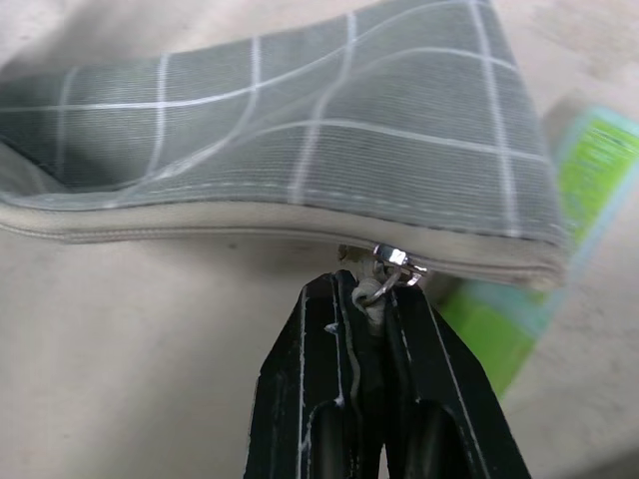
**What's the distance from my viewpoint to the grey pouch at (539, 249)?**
approximately 2.6 inches

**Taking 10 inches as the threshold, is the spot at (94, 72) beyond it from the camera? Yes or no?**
no

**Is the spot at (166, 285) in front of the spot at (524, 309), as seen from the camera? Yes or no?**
no

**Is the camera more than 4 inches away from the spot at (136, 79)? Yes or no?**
yes

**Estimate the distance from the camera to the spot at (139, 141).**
approximately 5.3 inches

